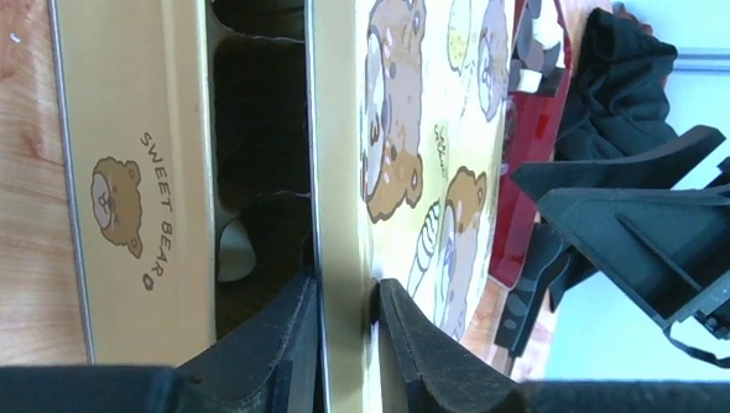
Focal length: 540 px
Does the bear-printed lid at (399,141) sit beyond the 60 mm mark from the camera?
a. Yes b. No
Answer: a
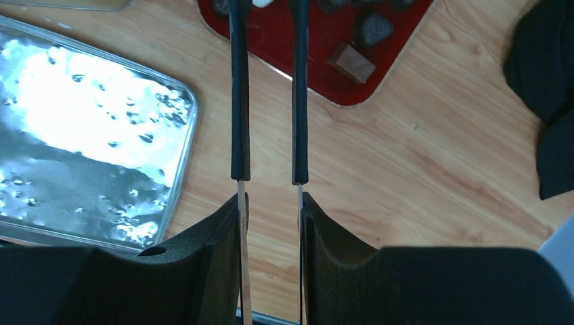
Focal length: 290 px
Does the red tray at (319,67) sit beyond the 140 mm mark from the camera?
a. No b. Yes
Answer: b
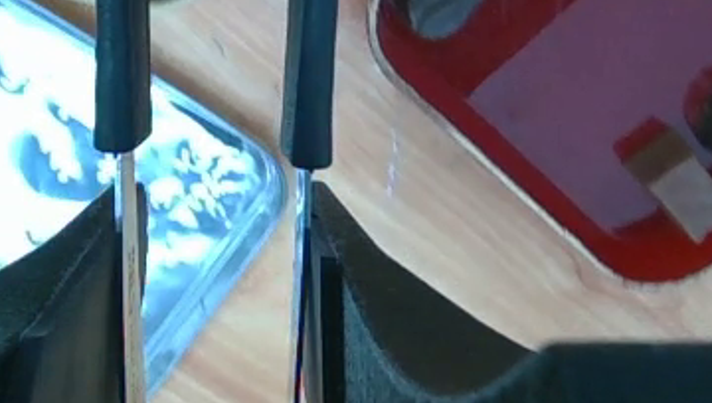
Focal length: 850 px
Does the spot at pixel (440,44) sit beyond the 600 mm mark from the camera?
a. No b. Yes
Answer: a
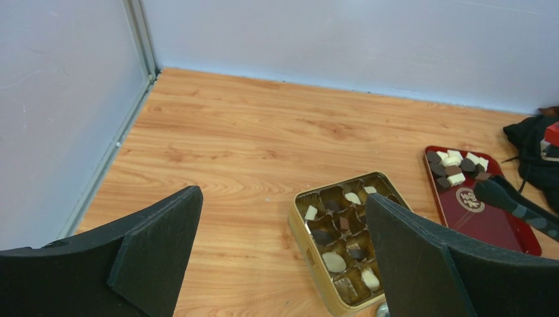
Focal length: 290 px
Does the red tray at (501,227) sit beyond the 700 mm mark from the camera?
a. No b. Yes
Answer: a
